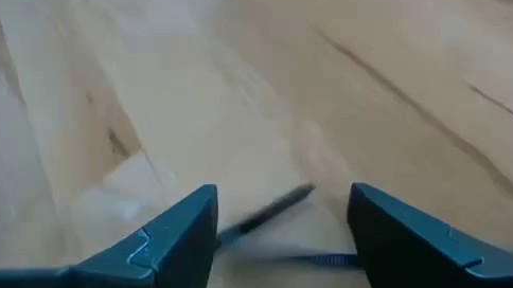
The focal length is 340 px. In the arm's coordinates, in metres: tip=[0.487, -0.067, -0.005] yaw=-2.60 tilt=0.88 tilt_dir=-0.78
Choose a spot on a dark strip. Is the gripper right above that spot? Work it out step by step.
Dark strip: at (266, 214)
Spot straight below the gripper: (292, 203)
Error right in the picture ≈ -0.009 m
Error up in the picture ≈ -0.003 m
Picture right, in the arm's axes = (cos(yaw), sin(yaw)) = (cos(-2.60), sin(-2.60)) = (-0.857, -0.516)
Picture up, in the arm's axes = (-sin(yaw), cos(yaw)) = (0.516, -0.857)
Move = error right · picture right + error up · picture up = -0.009 · (-0.857, -0.516) + (-0.003) · (0.516, -0.857) = (0.006, 0.007) m
New position = tip + move = (0.487, -0.067) + (0.006, 0.007) = (0.493, -0.060) m
Distance to move = √(0.006² + 0.007²) = 0.009 m
Lined up (within 0.02 m)? 0.009 < 0.02, so yes
